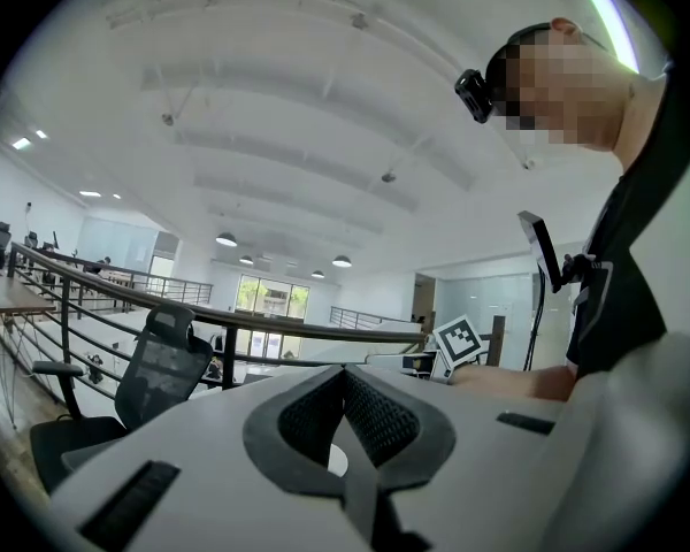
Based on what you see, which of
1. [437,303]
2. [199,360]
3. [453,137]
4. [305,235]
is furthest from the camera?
[305,235]

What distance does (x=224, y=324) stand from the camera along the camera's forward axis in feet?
2.603

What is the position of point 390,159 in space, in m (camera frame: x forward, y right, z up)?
(2.785, 0.826, 2.128)

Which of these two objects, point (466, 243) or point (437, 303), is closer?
point (466, 243)

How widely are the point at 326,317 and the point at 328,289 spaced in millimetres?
1282

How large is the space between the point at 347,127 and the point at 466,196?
2.561 meters

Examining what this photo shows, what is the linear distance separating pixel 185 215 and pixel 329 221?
4336 mm

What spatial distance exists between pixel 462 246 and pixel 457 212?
2.549 feet

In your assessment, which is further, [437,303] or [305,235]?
[305,235]

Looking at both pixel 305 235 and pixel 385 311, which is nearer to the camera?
pixel 385 311

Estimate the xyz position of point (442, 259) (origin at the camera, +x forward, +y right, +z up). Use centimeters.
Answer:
(327.3, 197.3, 34.4)

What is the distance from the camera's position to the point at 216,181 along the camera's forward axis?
368.5cm

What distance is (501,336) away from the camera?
6.420 ft

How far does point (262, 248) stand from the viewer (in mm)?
6860

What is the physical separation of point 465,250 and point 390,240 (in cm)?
244.7

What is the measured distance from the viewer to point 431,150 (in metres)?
2.294

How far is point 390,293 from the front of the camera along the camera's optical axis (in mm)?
4960

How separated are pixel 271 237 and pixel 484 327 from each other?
298.22 inches

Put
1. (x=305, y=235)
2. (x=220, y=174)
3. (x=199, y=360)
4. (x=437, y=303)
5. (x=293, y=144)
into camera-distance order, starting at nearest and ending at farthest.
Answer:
(x=199, y=360)
(x=293, y=144)
(x=220, y=174)
(x=437, y=303)
(x=305, y=235)

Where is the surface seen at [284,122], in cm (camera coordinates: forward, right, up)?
(225.4, -98.9, 254.8)

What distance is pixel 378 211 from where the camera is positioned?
174.88 inches

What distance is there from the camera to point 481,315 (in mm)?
3863

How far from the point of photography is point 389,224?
506.6 cm
